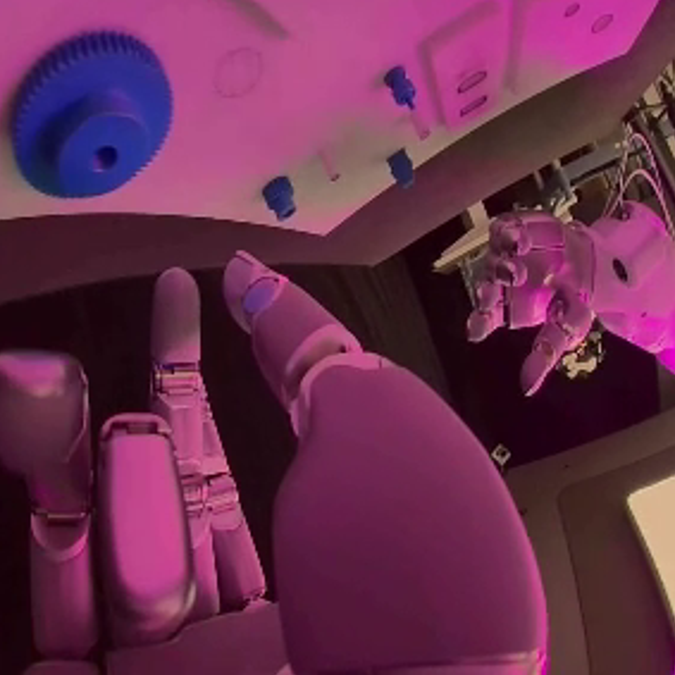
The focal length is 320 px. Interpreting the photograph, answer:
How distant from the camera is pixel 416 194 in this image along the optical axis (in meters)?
0.43

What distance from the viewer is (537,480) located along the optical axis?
8.327 feet

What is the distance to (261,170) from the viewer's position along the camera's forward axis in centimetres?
20.5

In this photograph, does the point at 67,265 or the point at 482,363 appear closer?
the point at 67,265

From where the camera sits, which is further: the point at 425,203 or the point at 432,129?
the point at 425,203

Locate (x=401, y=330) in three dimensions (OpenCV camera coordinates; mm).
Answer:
(420, -44, 2117)

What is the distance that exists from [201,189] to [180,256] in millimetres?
87

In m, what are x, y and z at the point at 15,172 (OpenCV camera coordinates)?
(-0.121, -0.062, 0.082)

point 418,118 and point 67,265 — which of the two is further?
point 418,118

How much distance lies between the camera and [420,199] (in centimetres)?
45.6

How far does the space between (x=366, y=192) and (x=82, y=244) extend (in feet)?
0.86

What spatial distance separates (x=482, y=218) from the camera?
145.2cm

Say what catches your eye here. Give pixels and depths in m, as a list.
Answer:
- gear (89,115): 0.075 m

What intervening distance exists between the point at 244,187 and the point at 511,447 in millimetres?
3427

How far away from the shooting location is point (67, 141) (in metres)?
0.07

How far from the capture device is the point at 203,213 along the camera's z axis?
0.694ft

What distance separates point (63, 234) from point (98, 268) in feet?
0.18

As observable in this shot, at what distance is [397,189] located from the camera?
38.0cm
